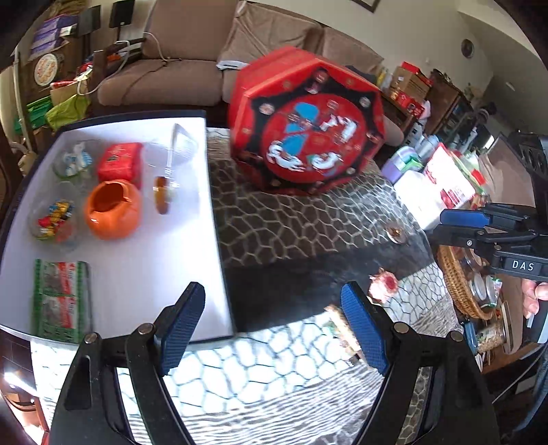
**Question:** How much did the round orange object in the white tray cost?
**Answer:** The photo doesn't show its price, so I can't tell.

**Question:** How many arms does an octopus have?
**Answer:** An octopus has eight arms.

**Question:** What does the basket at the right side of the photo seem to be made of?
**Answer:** It seems to be made of woven wicker.

**Question:** Does pixel (381, 290) appear deeper in the image than the container seen at (113, 214)?
**Answer:** Yes.

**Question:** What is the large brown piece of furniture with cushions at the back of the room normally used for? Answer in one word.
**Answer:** Sitting

